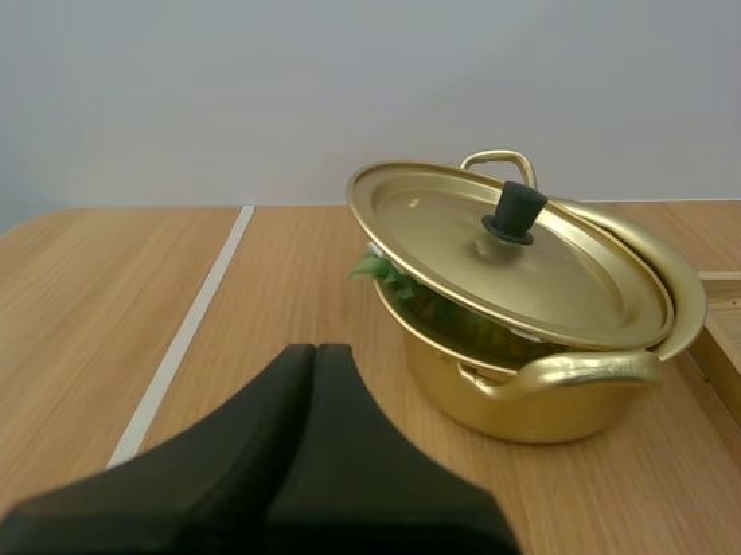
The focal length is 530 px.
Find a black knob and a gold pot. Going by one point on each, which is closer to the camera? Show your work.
Black knob: at (521, 203), depth ≈ 25.3 cm
Gold pot: at (518, 394), depth ≈ 20.9 cm
Depths: 20.9 < 25.3
Closer: gold pot
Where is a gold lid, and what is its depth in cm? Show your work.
Position in the image: (574, 289)
Opposite edges: (377, 164), (666, 332)
Apparent size = √((666 - 377)² + (332 - 164)²) = 334 px
Physical size ≈ 16.8 cm
Depth = focal length · physical size / apparent size = 530 · 16.8 / 334 = 26.7 cm
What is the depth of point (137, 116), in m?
0.457
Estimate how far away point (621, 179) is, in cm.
46.6
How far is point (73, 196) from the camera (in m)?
0.506
